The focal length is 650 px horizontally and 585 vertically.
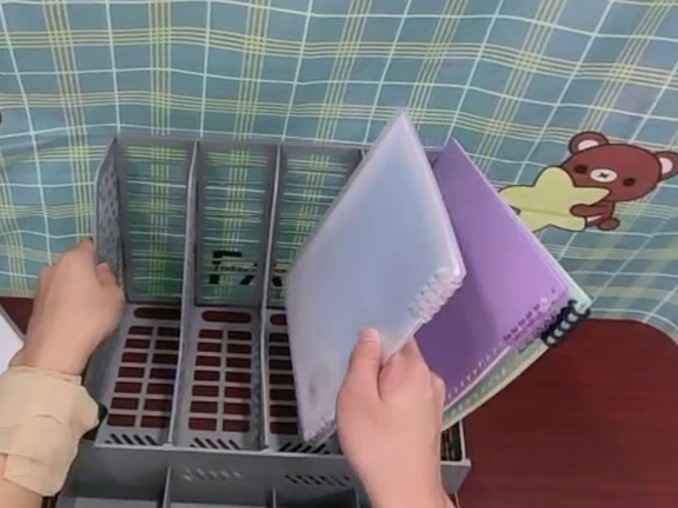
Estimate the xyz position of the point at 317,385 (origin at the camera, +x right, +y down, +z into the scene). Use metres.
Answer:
(-0.021, 0.122, 0.577)

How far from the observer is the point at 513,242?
526 mm

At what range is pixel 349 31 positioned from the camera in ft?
1.687

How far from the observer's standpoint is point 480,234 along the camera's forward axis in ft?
1.884

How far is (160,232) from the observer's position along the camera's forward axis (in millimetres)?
705

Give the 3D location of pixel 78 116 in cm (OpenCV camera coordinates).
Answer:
(-23.9, -13.9, 56.5)

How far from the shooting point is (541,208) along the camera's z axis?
696mm

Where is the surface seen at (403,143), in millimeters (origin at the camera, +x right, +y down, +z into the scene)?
(49, -94, 503)

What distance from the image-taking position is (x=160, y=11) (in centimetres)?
47.6

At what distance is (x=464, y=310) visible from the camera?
0.587 meters

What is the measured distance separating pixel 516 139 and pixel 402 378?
30.2 centimetres

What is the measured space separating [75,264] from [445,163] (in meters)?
0.351

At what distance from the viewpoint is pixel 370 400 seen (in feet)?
1.475

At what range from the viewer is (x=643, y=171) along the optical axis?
2.153 ft

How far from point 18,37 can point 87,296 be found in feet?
0.764
